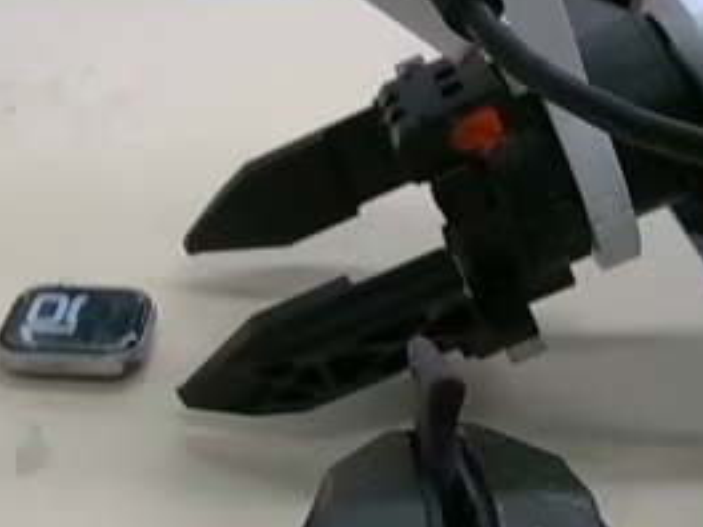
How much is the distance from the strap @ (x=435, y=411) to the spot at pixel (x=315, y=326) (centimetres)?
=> 15.5
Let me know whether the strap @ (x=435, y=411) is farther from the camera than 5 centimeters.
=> yes
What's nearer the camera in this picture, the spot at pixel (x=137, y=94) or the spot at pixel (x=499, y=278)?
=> spot at pixel (x=499, y=278)
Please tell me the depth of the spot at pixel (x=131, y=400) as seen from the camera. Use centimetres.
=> 27.6
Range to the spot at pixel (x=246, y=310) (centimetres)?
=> 31.5
